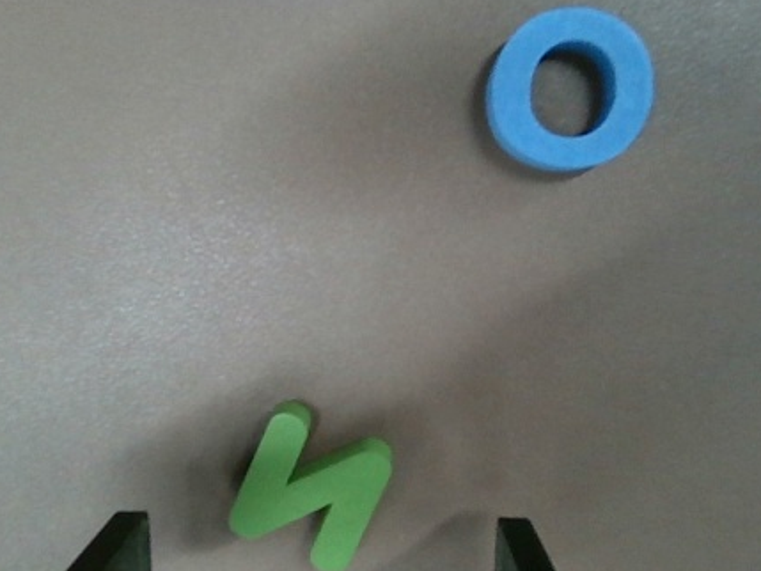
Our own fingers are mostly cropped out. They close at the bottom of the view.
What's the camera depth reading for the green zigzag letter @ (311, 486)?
6.0 inches
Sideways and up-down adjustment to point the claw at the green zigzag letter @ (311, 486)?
0.1 inches left, 0.8 inches up
